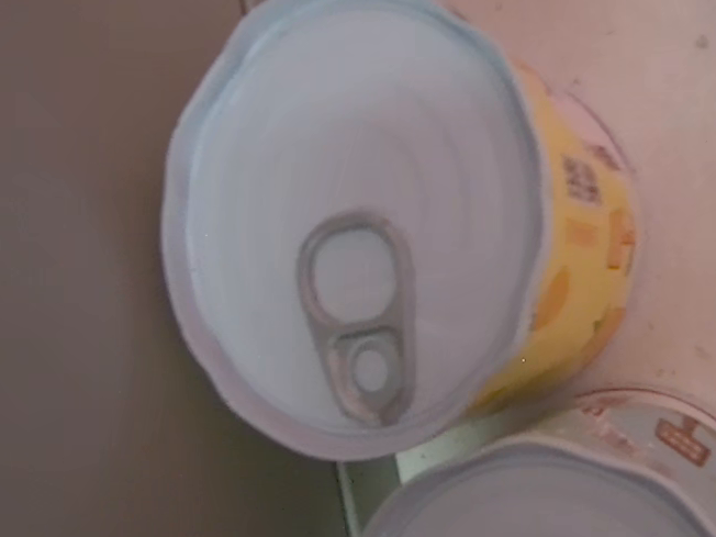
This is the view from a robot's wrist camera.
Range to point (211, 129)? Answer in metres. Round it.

0.15 m

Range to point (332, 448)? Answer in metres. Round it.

0.13 m

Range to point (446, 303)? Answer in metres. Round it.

0.12 m

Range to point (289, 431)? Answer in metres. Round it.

0.14 m

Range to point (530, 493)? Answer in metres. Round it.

0.11 m

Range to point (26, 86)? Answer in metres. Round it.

0.16 m

